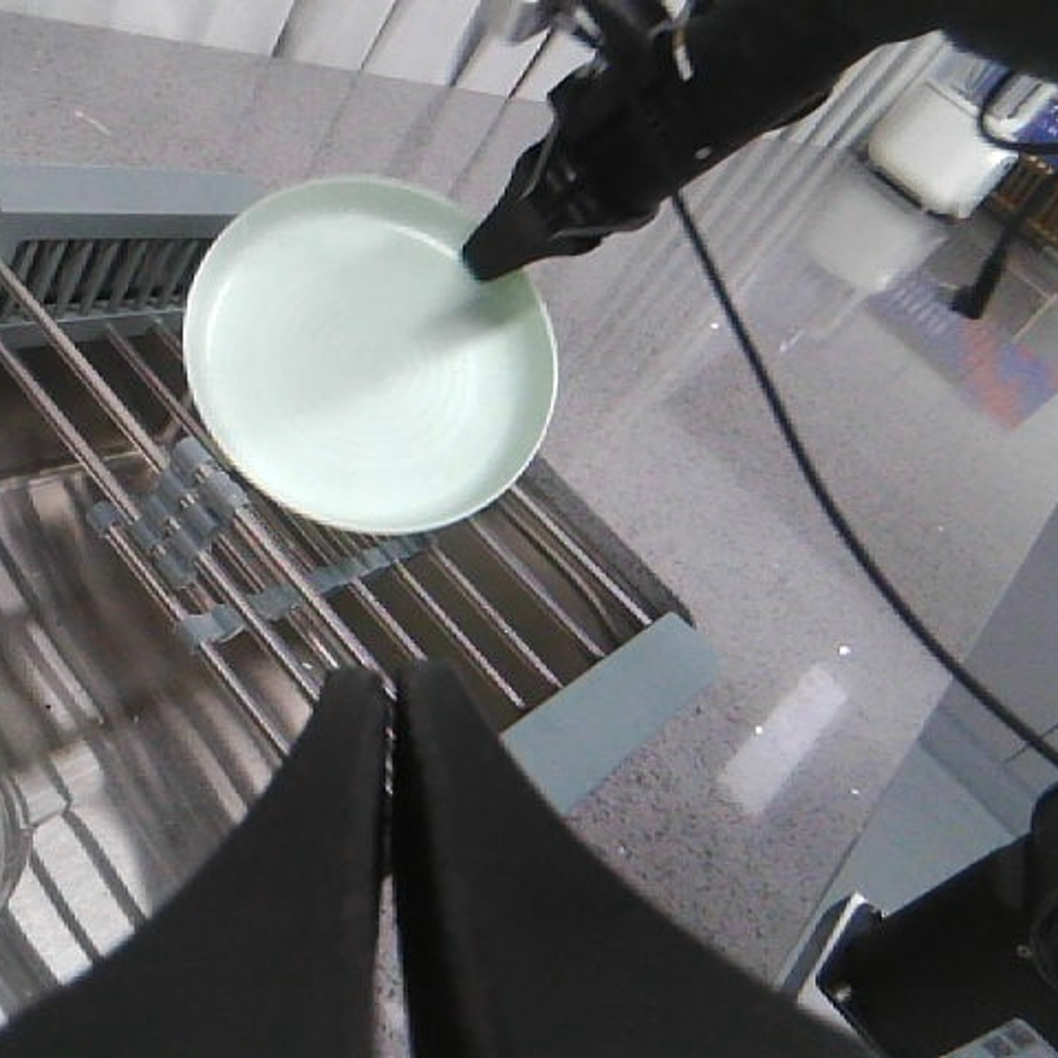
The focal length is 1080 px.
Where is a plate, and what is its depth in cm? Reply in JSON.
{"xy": [373, 384], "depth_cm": 49.9}
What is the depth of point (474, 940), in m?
0.068
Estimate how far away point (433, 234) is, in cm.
52.0
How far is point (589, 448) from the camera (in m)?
0.636
